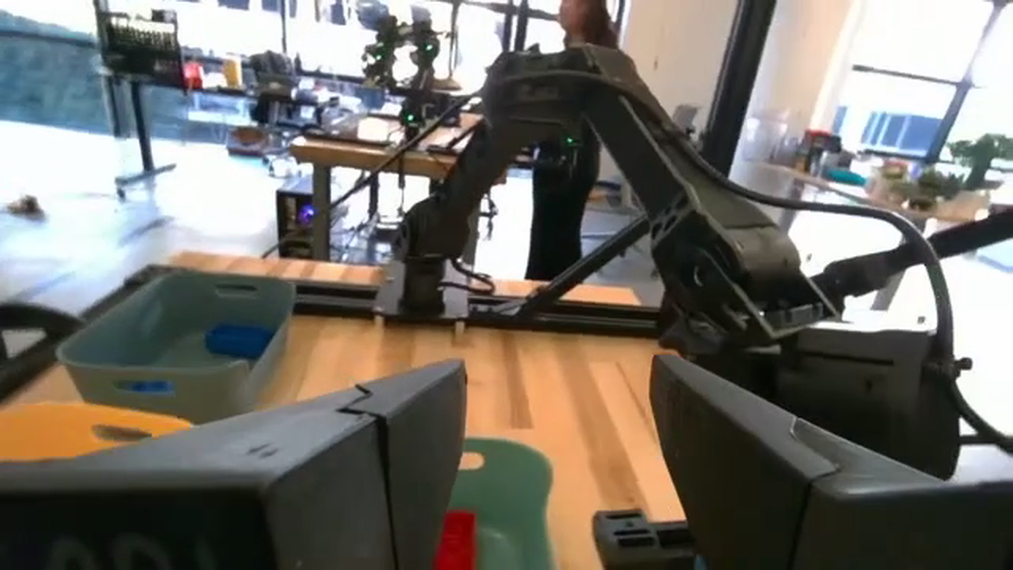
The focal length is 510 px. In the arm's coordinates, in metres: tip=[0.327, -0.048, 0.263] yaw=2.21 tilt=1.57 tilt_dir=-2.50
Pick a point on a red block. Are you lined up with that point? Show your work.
Red block: at (459, 540)
Going straight down, the gripper lands: below the image
Gap right in the image ~ -0.013 m
Gap up in the image ~ 0.183 m
Image right, in the arm's axes = (cos(yaw), sin(yaw)) = (cos(2.21), sin(2.21)) = (-0.597, 0.803)
Image up, in the arm's axes = (-sin(yaw), cos(yaw)) = (-0.803, -0.597)
Move = gap right * image right + gap up * image up = -0.013 * (-0.597, 0.803) + 0.183 * (-0.803, -0.597) = (-0.139, -0.120) m
Target = tip + move = (0.327, -0.048) + (-0.139, -0.120) = (0.188, -0.168) m
Distance to move = sqrt((-0.139)**2 + (-0.120)**2) = 0.184 m
Lined up (within 0.02 m)? 0.184 >= 0.02, so no
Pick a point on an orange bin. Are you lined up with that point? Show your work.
Orange bin: at (48, 429)
Going straight down, the gripper lands: below the image
Gap right in the image ~ -0.309 m
Gap up in the image ~ 0.202 m
Image right, in the arm's axes = (cos(yaw), sin(yaw)) = (cos(2.21), sin(2.21)) = (-0.597, 0.803)
Image up, in the arm's axes = (-sin(yaw), cos(yaw)) = (-0.803, -0.597)
Move = gap right * image right + gap up * image up = -0.309 * (-0.597, 0.803) + 0.202 * (-0.803, -0.597) = (0.022, -0.369) m
Target = tip + move = (0.327, -0.048) + (0.022, -0.369) = (0.349, -0.417) m
Distance to move = sqrt(0.022**2 + (-0.369)**2) = 0.370 m
Lined up (within 0.02 m)? 0.370 >= 0.02, so no
